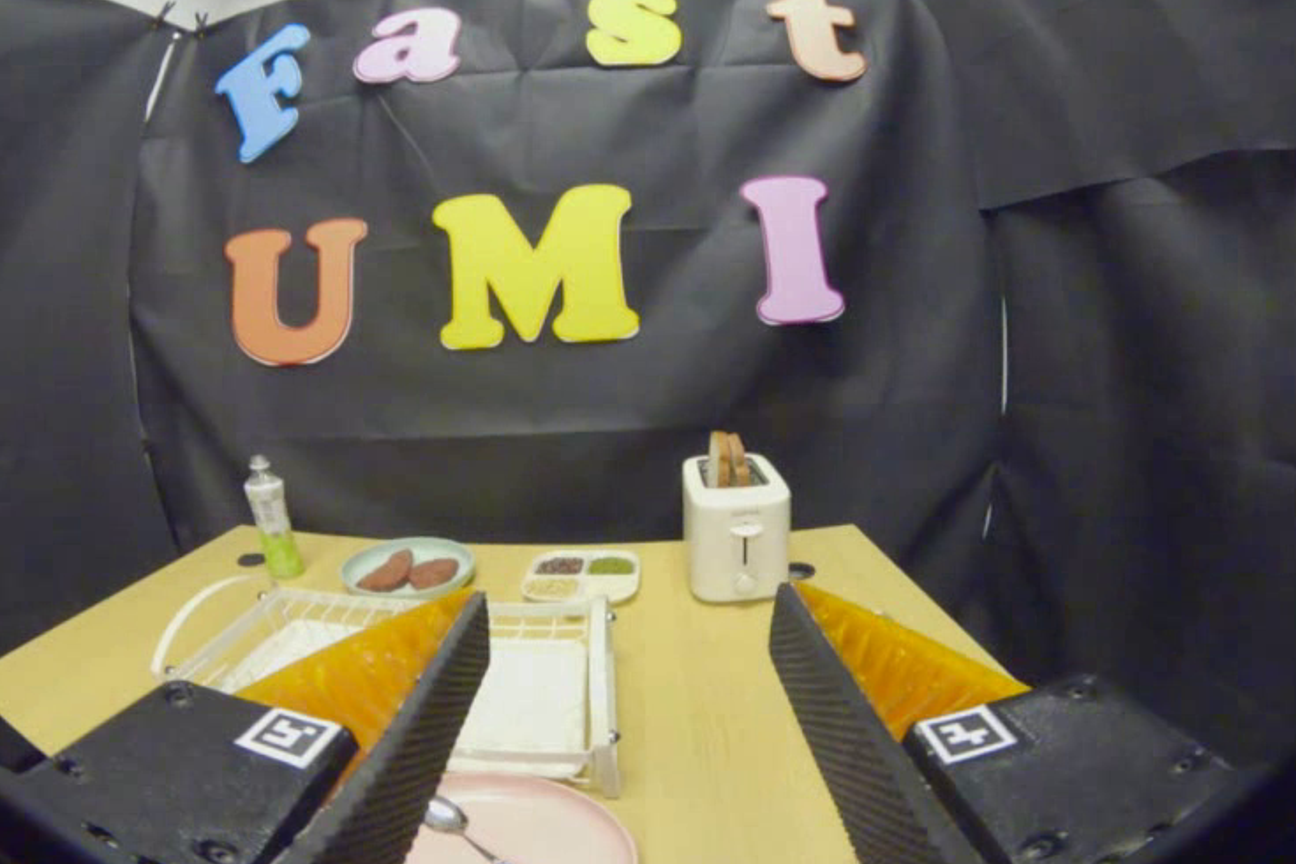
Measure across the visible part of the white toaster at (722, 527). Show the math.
Real span ≈ 12.4 cm
Edges: (685, 529), (789, 525)
Span in the image = √((789 - 685)² + (529 - 525)²) = 104 px
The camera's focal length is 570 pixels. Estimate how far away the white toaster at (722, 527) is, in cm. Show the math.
Depth = focal length · real span / span in the image = 570 · 12.4 / 104 = 68.0 cm
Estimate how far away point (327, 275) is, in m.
0.94
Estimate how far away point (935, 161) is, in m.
0.94
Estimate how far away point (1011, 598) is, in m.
0.86
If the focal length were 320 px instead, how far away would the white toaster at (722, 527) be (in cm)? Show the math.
Depth = focal length · real span / span in the image = 320 · 12.4 / 104 = 38.2 cm
